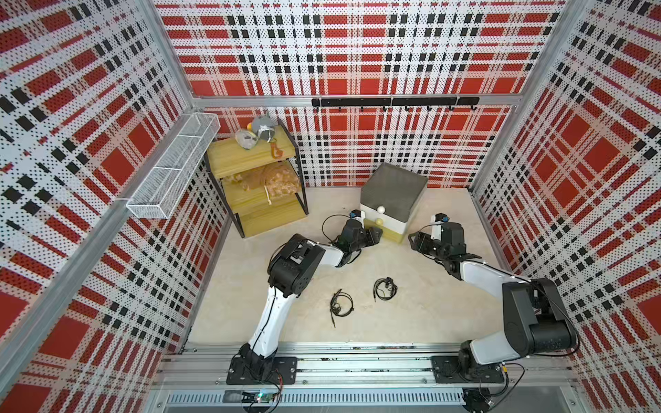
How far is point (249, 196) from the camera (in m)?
0.97
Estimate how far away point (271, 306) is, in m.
0.61
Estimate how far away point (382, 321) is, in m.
0.84
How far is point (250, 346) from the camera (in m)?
0.65
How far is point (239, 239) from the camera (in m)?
1.04
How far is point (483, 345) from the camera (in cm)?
61.1
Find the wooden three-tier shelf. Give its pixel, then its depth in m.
(260, 190), 0.968 m
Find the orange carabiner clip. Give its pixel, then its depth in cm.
(280, 154), 87.0 cm
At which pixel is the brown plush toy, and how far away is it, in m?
(279, 179), 0.899 m
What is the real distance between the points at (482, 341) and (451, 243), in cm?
25.6
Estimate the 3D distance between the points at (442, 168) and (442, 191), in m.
0.12
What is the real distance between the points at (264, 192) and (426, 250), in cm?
62.2
